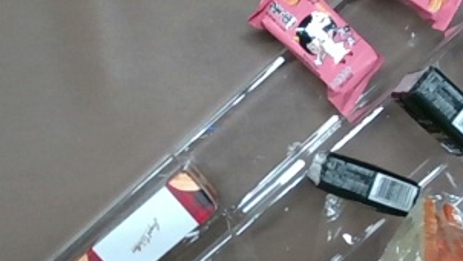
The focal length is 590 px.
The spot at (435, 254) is 223 millimetres above the work surface.
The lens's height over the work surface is 561 millimetres.
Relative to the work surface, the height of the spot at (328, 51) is 65 millimetres.
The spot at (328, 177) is 144 millimetres above the work surface.
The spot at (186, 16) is 0 millimetres above the work surface.
